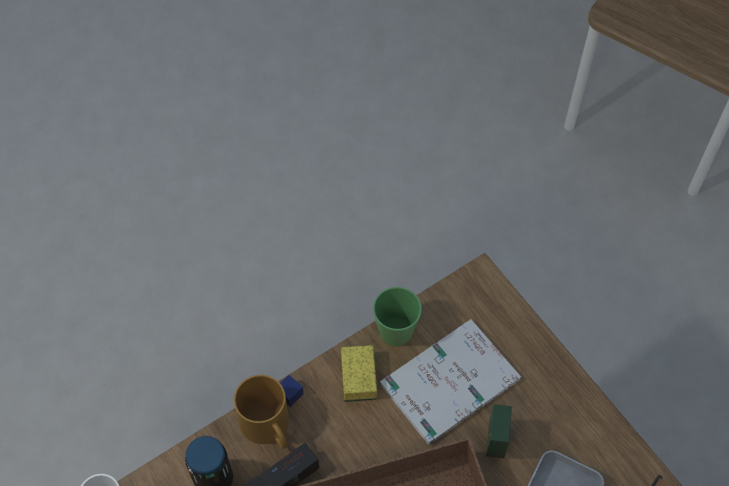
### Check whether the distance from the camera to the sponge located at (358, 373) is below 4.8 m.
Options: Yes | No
Yes

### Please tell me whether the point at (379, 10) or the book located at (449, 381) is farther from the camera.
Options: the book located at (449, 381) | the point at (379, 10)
the point at (379, 10)

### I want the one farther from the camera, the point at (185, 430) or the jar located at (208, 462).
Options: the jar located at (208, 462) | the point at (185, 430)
the point at (185, 430)

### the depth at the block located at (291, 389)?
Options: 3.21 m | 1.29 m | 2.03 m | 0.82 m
2.03 m

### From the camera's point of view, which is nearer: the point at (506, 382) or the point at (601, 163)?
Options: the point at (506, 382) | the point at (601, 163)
the point at (506, 382)

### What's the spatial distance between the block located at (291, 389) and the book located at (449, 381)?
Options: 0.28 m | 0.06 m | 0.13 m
0.28 m

